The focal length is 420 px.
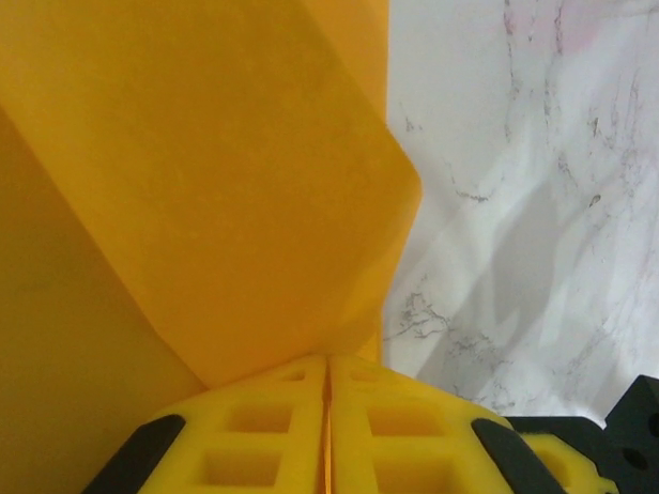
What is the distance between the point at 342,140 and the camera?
76 mm

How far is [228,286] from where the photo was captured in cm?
7.0

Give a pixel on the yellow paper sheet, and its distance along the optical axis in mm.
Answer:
(197, 182), 62 mm

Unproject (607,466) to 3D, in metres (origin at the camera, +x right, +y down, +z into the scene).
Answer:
(0.071, 0.056, 0.107)

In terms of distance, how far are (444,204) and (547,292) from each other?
0.108 meters

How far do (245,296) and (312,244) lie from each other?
16 mm

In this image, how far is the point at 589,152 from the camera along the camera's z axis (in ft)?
0.596

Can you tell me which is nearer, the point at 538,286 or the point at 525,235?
the point at 525,235

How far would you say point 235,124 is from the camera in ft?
0.206

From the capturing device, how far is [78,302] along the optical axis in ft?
0.182

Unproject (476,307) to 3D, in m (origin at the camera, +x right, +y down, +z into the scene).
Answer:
(0.050, 0.020, 0.142)

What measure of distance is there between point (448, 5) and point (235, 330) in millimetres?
83

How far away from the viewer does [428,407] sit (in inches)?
2.66

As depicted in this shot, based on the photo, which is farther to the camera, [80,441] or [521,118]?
[521,118]

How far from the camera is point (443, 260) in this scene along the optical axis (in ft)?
0.391

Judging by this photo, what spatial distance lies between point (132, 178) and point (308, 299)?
0.133ft

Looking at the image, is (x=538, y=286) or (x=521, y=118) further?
(x=538, y=286)

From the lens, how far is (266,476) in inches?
2.30
